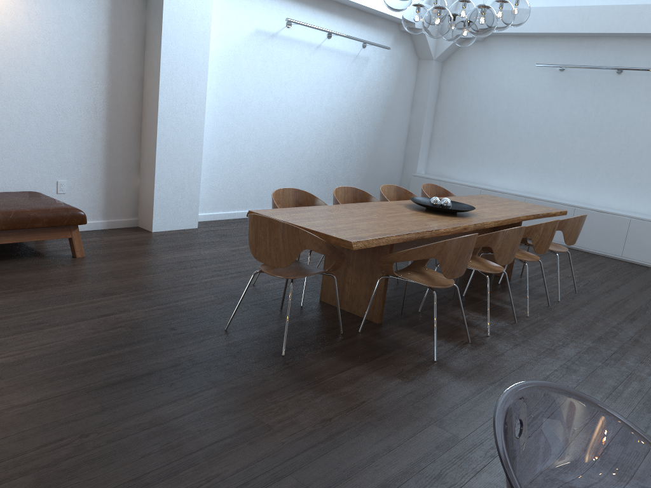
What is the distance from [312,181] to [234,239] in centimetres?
243

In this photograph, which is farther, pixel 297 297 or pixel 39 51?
pixel 39 51

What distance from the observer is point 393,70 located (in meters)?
9.21

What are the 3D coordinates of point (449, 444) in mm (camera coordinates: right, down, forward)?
(604, 980, 2755)

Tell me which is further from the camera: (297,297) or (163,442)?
(297,297)

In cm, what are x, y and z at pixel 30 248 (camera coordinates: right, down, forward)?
(-265, 4, 508)

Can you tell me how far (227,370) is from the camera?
324 cm

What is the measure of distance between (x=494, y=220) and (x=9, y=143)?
4442mm

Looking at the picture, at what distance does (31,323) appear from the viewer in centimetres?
354

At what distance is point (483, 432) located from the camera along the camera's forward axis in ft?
9.53

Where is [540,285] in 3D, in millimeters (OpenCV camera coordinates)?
(2247, 436, 5904)

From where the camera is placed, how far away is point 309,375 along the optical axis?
330 cm

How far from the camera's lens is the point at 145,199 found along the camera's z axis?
6.19 meters

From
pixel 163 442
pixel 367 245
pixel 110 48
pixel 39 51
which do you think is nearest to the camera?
pixel 163 442

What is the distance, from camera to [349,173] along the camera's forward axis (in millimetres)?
9000

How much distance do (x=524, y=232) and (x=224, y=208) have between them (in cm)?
389

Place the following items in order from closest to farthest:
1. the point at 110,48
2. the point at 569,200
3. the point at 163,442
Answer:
the point at 163,442 < the point at 110,48 < the point at 569,200

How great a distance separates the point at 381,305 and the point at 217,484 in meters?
2.19

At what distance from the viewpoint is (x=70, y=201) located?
5716 mm

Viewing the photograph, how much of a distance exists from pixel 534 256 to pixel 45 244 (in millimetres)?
4516

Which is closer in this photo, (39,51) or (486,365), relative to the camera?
(486,365)

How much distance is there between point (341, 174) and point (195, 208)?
9.76 ft

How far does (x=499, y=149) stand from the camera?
918 cm
